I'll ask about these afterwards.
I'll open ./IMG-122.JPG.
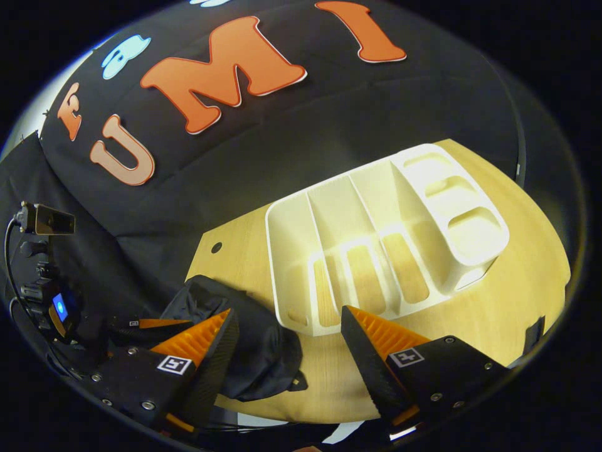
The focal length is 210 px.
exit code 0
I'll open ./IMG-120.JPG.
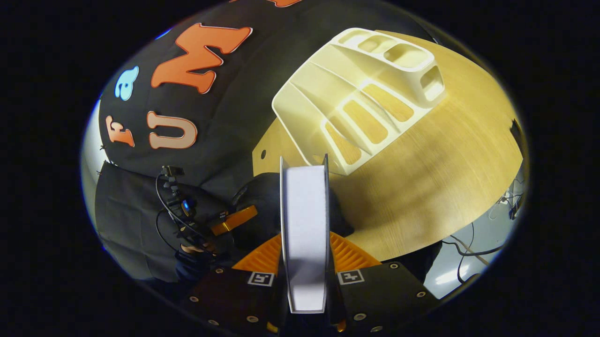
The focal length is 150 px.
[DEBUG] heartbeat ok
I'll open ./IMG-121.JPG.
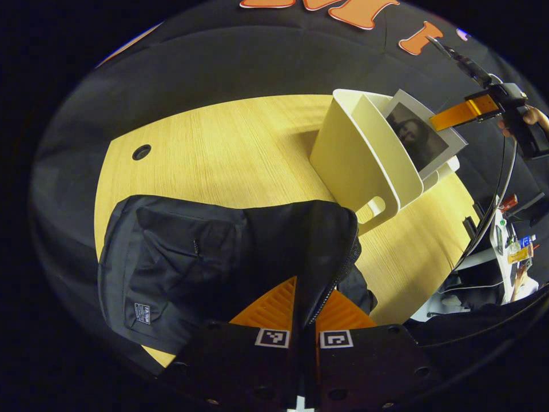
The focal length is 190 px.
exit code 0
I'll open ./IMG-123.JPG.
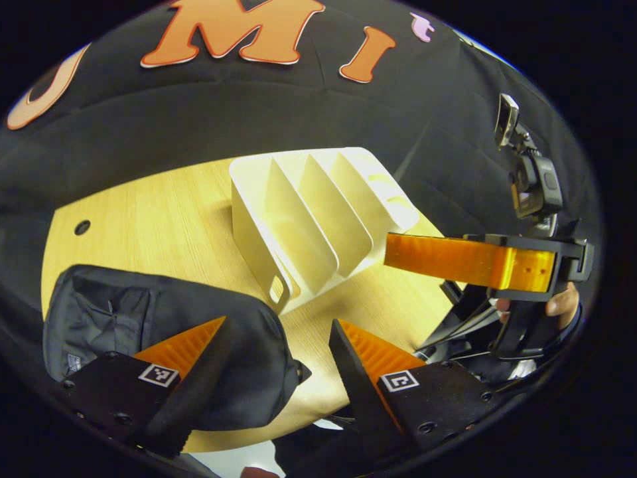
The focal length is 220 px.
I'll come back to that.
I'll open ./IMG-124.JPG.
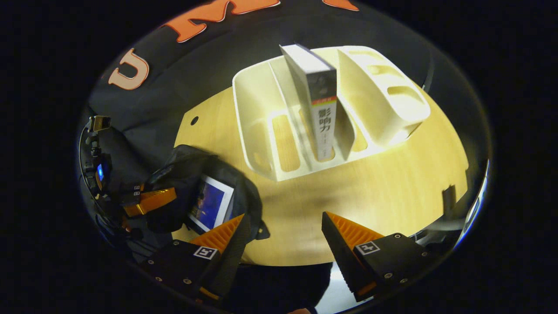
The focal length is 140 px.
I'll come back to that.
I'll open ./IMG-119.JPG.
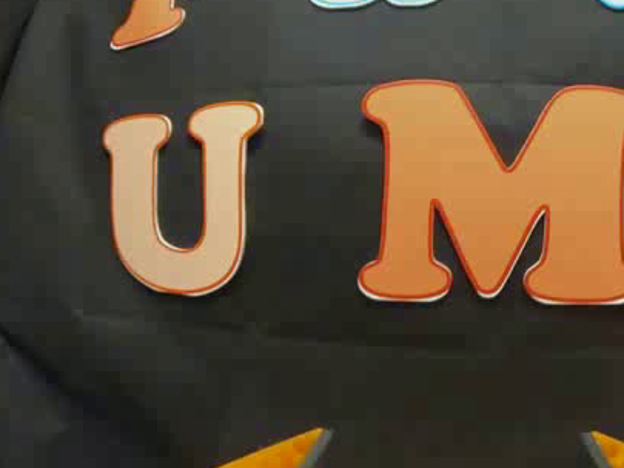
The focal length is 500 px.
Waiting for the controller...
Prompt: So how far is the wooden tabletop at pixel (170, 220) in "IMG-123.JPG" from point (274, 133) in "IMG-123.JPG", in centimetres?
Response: 44.1 cm

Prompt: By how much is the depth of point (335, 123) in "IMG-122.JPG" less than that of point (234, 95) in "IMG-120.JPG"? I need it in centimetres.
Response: 7.1 cm

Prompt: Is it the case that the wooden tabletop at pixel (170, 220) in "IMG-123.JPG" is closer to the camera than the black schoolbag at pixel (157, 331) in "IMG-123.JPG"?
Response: nope

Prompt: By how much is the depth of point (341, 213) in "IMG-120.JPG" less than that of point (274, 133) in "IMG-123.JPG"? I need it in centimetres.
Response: 26.1 cm

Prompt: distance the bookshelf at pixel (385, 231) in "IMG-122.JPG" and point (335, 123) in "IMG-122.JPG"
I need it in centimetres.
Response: 31.4 cm

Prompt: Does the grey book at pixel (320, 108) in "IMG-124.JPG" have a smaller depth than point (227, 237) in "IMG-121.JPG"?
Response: yep

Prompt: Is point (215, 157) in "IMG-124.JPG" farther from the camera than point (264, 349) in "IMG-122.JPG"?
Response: yep

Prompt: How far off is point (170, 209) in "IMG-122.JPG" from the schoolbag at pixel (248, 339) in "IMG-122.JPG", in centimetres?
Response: 63.7 cm

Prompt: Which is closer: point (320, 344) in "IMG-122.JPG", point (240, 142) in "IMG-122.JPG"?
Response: point (320, 344) in "IMG-122.JPG"

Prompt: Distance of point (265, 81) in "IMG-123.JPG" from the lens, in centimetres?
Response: 39.8 cm

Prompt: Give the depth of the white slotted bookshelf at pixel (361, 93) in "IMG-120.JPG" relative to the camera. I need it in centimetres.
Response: 34.3 cm

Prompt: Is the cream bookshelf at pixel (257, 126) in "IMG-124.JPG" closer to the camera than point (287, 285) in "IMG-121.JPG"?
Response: nope

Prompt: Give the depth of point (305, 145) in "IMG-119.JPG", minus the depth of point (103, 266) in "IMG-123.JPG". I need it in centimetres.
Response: 43.0 cm

